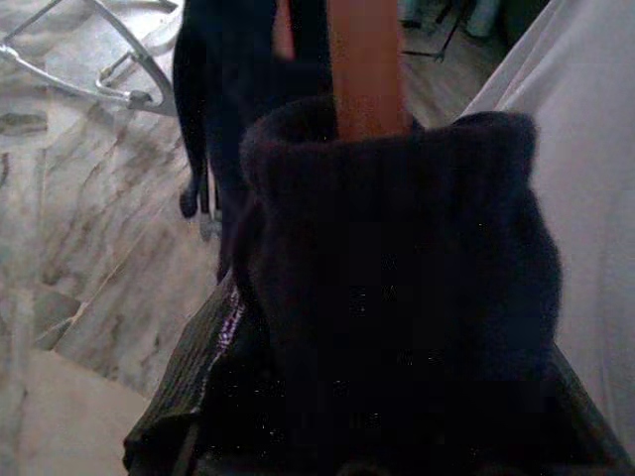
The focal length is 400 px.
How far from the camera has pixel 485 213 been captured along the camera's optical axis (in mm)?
58

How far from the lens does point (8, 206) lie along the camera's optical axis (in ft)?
2.690

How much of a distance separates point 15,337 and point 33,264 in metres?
0.142

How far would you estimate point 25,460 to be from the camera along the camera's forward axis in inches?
24.38

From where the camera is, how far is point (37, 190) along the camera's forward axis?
84.4cm

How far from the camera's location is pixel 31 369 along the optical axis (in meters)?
0.682

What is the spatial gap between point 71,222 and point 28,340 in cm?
24.1

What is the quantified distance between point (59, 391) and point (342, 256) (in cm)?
79.8

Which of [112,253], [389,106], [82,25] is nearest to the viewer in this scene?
[389,106]

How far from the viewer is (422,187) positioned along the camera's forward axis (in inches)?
2.21

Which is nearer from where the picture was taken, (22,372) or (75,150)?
(22,372)

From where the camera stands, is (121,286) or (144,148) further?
(144,148)

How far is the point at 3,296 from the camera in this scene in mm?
735

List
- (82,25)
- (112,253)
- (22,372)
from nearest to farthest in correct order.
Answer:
(22,372), (112,253), (82,25)

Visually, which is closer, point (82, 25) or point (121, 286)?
point (121, 286)

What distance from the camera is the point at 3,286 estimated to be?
0.744 meters

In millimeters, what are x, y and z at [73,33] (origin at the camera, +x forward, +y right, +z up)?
(1083, -659, 542)

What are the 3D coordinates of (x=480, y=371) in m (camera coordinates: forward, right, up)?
(0.059, 0.024, -0.020)

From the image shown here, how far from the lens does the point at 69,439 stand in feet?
2.099

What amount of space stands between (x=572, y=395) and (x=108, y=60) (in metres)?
1.243

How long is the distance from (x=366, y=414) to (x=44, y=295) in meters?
0.864

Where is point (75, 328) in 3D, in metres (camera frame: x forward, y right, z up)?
(0.723, -0.437, -0.173)

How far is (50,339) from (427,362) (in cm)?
83.2
